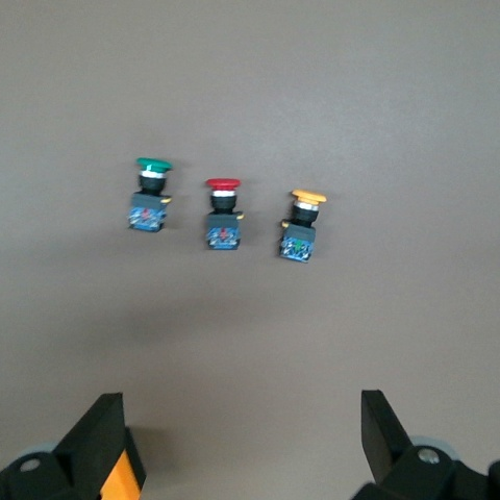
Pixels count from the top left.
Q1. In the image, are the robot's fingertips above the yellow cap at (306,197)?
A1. nope

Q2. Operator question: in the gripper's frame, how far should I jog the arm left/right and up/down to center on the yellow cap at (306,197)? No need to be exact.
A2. 55 millimetres right; 86 millimetres up

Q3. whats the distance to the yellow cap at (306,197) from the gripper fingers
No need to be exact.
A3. 308 millimetres

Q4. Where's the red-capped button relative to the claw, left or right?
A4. left

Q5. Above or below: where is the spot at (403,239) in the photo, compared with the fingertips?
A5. above

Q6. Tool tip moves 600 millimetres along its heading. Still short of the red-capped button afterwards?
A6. nope

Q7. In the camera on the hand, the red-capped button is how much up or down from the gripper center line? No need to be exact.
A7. 100 millimetres up

